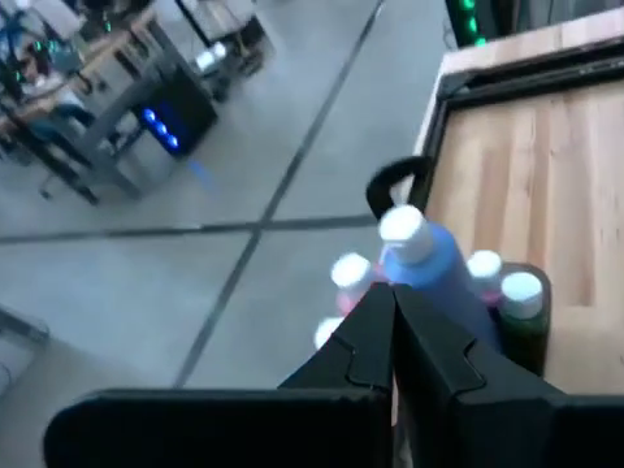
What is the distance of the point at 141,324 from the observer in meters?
2.234

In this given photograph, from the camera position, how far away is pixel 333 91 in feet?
9.575

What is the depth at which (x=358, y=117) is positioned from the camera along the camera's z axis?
2.533 meters

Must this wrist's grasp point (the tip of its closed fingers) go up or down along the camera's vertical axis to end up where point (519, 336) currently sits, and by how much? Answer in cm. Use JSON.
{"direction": "down", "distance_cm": 5.6}

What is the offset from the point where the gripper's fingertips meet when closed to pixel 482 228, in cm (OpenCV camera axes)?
(17.5, -2.7, 35.7)

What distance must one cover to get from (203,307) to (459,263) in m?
1.938

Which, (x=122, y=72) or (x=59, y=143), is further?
(x=122, y=72)

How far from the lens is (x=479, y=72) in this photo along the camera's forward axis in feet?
2.063

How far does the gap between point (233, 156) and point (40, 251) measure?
1832 millimetres

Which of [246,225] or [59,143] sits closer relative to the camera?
[246,225]

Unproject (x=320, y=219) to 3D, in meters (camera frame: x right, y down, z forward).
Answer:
(0.046, -0.073, 2.068)

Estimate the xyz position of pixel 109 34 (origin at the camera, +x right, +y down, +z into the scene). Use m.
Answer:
(-1.530, -1.522, 3.355)

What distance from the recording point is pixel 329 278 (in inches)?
69.54

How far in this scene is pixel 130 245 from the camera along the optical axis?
2.881 meters

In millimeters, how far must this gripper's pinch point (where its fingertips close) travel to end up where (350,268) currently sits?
182

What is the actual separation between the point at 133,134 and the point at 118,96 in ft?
1.153

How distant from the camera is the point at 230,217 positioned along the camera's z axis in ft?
8.186

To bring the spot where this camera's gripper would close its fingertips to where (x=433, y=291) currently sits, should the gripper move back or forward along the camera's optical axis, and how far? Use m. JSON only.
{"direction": "forward", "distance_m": 0.143}

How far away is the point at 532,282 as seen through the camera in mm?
282

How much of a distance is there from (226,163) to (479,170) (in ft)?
8.661

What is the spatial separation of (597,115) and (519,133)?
92mm

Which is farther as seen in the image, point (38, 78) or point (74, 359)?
point (38, 78)

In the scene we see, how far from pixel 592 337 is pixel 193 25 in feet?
15.449

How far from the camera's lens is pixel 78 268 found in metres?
3.031

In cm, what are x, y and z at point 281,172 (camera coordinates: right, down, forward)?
(-17.5, -36.9, 255.0)

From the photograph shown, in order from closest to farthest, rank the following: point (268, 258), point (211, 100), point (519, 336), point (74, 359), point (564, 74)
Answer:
point (519, 336), point (564, 74), point (268, 258), point (74, 359), point (211, 100)

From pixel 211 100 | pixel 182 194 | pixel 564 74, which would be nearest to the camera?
pixel 564 74
